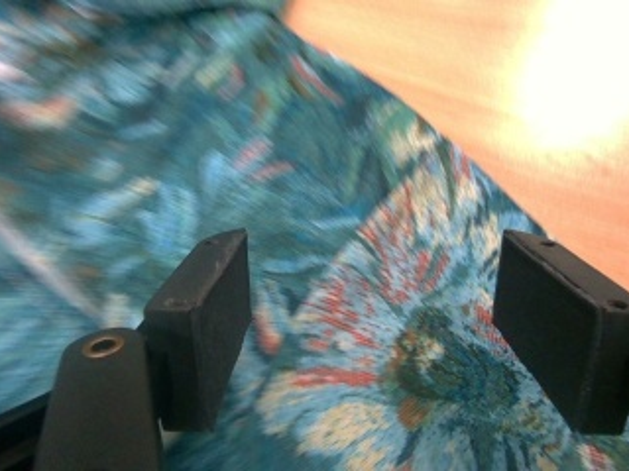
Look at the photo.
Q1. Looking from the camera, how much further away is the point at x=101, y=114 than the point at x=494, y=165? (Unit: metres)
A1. 0.034 metres more distance.

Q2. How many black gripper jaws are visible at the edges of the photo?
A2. Two gripper jaws.

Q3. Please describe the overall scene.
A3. A teal and blue fabric with a painterly floral pattern lies on a light wood-toned surface. Black gripper jaws are visible on the left and right, and a bright patch of light reflects off the surface in the upper right.

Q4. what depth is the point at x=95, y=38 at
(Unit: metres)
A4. Estimated at 0.201 metres.

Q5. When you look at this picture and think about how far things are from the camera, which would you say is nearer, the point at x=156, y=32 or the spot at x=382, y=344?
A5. The spot at x=382, y=344 is the nearer one.

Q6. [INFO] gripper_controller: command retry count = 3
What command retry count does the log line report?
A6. The log line reports a command retry count of 3.

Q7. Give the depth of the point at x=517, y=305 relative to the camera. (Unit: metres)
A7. 0.086 metres from the camera.

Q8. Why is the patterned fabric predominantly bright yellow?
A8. The patterned fabric is not predominantly bright yellow; it is mostly teal and blue.

